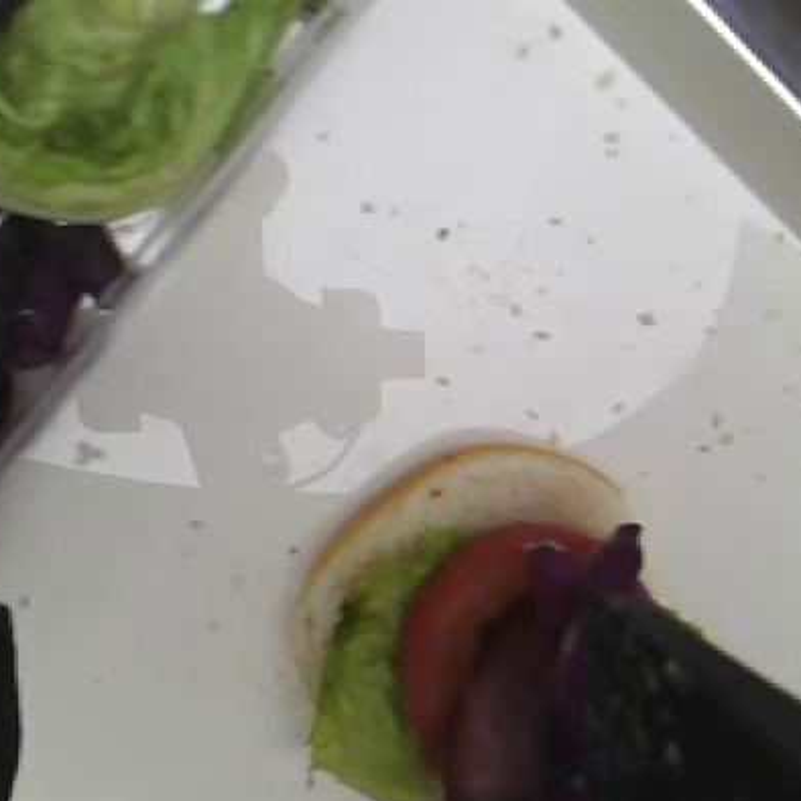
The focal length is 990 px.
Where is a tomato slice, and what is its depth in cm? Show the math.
Position in the image: (482, 578)
Edge pixels: (406, 717), (537, 526)
Apparent size = sqrt((537 - 406)^2 + (717 - 526)^2) = 232 px
Physical size ≈ 5.0 cm
Distance from the camera = focal length * physical size / apparent size = 990 * 5.0 / 232 = 21.3 cm
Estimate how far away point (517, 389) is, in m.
0.227
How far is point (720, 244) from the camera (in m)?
0.223
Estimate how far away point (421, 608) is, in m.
0.214
